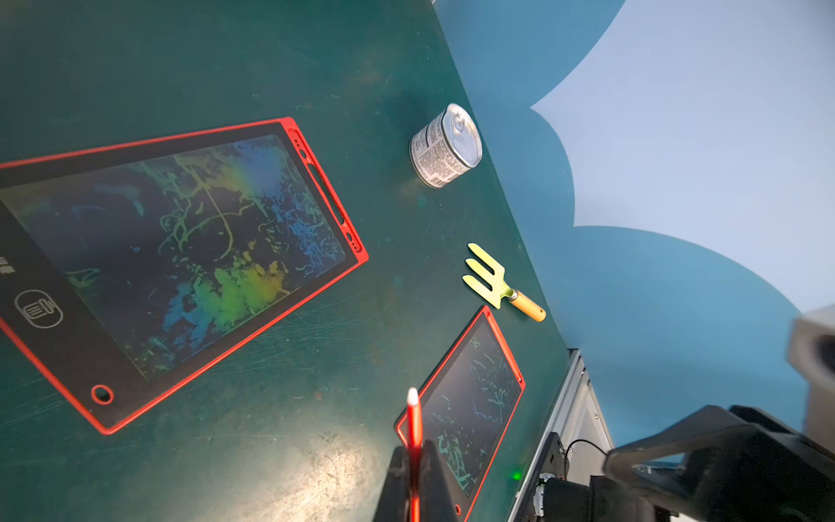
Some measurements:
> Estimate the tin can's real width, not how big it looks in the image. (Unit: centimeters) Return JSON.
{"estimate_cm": 9.2}
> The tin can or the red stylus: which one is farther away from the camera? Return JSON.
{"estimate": "tin can"}
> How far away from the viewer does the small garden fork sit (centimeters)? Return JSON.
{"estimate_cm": 45.0}
